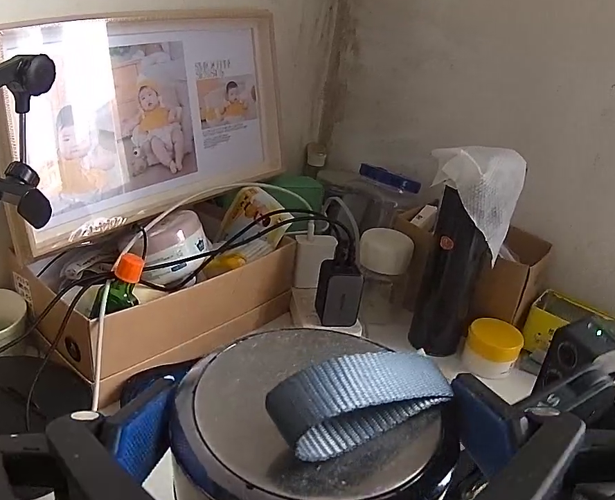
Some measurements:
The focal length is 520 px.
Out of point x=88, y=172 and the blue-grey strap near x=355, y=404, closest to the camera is the blue-grey strap near x=355, y=404.
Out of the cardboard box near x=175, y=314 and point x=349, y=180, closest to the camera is the cardboard box near x=175, y=314.
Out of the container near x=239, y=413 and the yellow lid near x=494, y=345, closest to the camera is the container.
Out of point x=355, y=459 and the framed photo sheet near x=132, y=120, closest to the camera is point x=355, y=459.
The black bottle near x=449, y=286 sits 556 millimeters from the camera.
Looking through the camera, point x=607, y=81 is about 553 millimeters away.
